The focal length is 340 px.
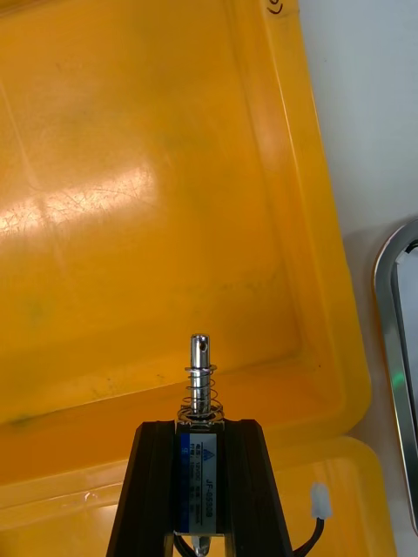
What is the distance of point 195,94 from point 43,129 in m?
0.103

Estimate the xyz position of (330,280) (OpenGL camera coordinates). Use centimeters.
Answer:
(6.6, -0.5, -17.4)

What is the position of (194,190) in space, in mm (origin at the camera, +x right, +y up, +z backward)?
(-4, 54, -230)

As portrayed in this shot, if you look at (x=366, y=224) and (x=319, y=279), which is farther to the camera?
(x=366, y=224)

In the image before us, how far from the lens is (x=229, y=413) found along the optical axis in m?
0.211

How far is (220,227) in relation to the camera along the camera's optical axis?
0.235 m

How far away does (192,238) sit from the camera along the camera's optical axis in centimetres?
23.6

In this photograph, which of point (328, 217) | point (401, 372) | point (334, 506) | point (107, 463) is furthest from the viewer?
point (334, 506)

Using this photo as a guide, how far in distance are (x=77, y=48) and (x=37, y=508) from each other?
0.940 ft

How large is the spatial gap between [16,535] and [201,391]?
1.028ft

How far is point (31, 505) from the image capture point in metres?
0.205

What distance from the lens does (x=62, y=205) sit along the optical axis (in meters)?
0.233

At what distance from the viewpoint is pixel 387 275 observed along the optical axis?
0.211 metres

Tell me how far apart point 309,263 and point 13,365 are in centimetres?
22.8

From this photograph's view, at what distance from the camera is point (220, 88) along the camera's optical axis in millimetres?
217

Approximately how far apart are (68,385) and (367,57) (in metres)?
0.309

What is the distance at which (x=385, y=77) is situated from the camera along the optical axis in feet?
0.711

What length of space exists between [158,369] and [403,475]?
19.1 centimetres

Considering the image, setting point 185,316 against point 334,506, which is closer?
point 185,316

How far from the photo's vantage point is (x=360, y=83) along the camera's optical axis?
0.714 feet

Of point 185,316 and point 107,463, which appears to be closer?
point 107,463

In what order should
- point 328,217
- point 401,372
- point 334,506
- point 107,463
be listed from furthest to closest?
point 334,506
point 401,372
point 107,463
point 328,217

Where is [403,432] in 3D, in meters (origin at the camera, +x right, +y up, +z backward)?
(0.139, -0.112, -0.231)
